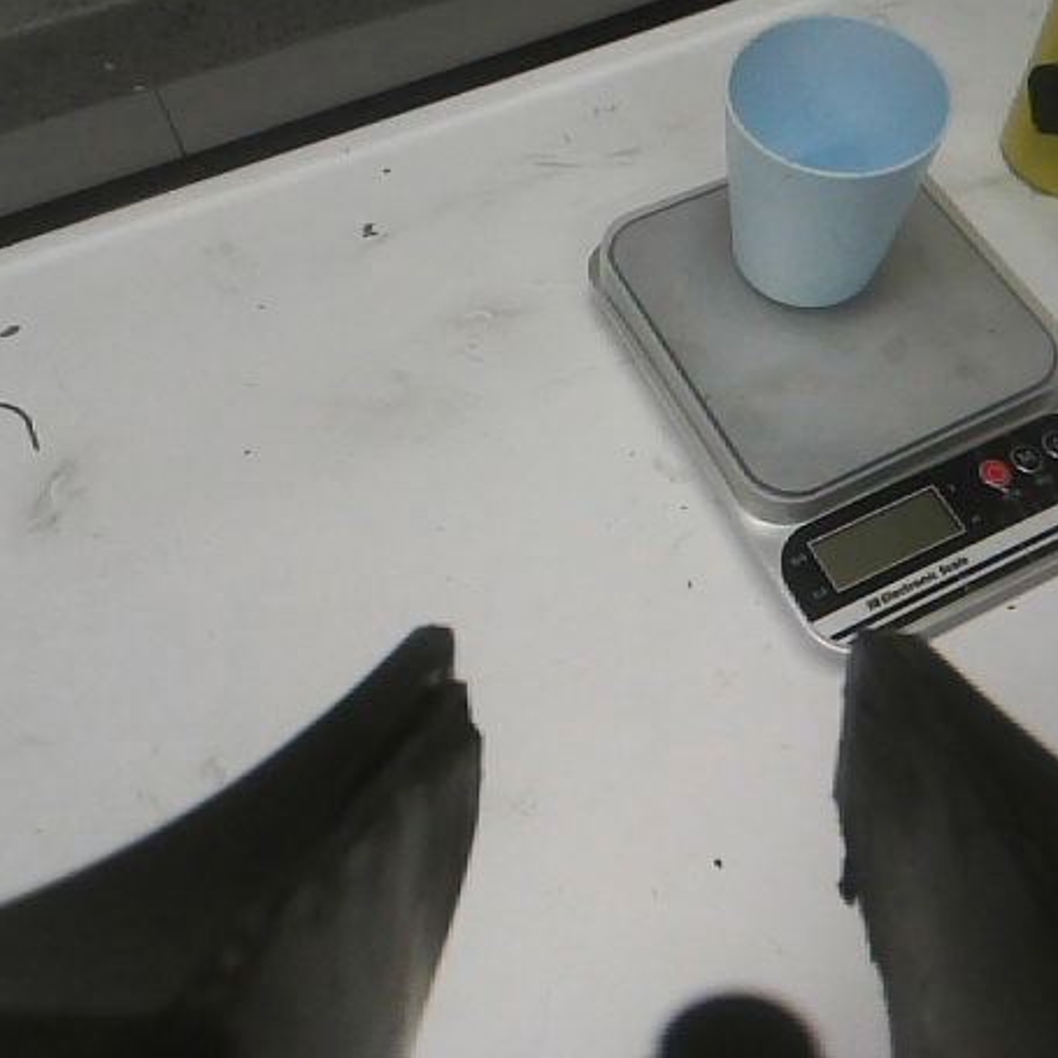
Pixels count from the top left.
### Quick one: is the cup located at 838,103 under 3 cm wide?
No

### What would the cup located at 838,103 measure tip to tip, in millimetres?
98 mm

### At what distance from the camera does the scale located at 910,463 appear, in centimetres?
41.0 cm

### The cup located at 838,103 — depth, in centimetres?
41.5 cm

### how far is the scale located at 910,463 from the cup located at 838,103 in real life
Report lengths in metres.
0.133 m

